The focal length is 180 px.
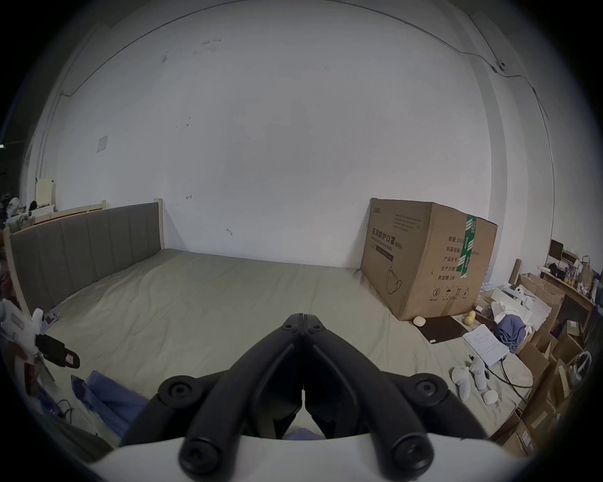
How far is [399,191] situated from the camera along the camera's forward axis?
1105 mm

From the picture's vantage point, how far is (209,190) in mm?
1091

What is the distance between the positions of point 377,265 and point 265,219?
75.1 cm

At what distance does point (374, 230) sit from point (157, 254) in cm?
148.4

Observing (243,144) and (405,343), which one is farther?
(243,144)

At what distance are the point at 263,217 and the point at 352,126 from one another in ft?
2.81

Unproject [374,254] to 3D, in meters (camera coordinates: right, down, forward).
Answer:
(0.440, 0.080, 1.010)

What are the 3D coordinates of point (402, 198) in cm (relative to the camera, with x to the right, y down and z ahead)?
(72.2, -30.4, 111.9)

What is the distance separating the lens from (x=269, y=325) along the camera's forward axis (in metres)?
0.56

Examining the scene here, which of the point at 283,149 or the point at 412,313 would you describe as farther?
the point at 283,149

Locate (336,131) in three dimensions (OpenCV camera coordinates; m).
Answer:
(0.227, -0.719, 1.010)

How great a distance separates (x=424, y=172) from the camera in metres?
1.06

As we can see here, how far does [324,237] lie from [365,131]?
79.0cm

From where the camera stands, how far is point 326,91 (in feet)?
3.06

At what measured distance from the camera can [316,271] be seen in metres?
1.09

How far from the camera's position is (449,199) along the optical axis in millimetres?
1091

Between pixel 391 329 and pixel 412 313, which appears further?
pixel 412 313

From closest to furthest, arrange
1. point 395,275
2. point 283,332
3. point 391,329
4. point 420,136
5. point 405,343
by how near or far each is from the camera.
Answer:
point 283,332 → point 405,343 → point 391,329 → point 395,275 → point 420,136

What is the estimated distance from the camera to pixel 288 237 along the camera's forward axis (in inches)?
46.32

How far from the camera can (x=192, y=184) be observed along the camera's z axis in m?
1.07

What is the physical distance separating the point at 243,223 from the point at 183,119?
0.96 meters

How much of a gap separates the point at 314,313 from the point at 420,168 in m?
1.22

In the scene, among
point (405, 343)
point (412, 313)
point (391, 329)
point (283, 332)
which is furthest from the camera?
point (412, 313)
